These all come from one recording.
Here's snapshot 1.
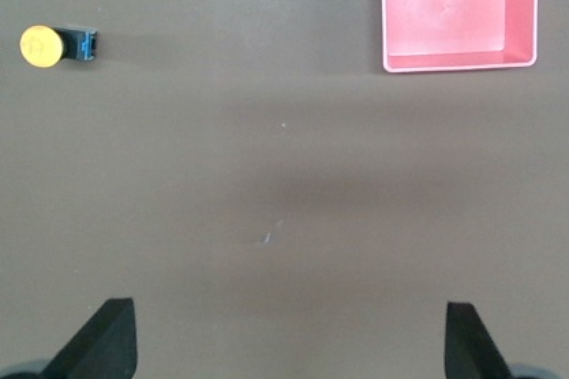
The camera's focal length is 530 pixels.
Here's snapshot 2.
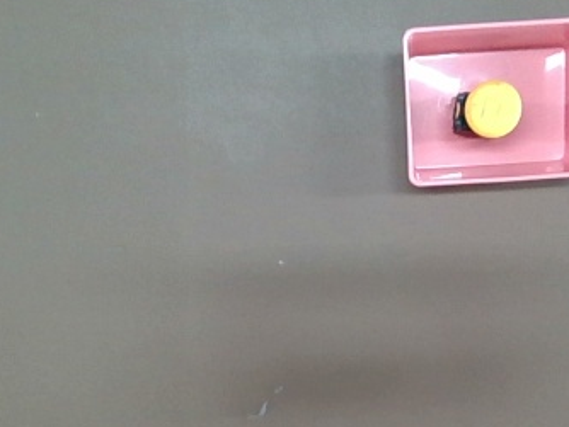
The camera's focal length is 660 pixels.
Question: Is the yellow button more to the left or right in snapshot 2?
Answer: right

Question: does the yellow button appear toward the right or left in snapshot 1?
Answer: left

